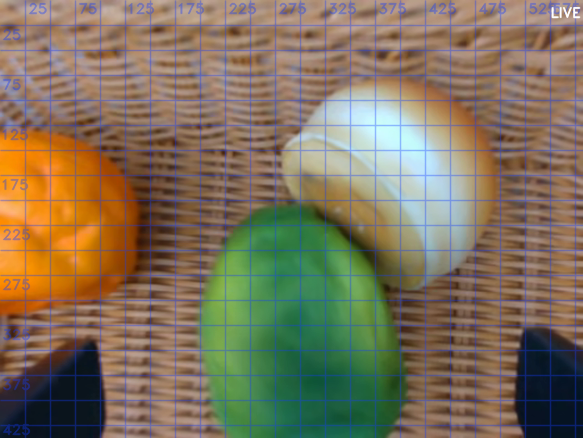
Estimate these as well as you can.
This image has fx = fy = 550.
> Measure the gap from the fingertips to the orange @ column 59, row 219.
Roughly 9.1 cm.
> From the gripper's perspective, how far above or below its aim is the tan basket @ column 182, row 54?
5.5 cm up.
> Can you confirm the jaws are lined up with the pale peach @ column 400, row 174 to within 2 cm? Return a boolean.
False
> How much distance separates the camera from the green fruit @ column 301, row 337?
Roughly 15.9 cm.
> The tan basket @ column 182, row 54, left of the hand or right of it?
Left.
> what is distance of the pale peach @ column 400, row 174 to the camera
Roughly 16.0 cm.
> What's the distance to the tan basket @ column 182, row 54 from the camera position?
Roughly 19.0 cm.
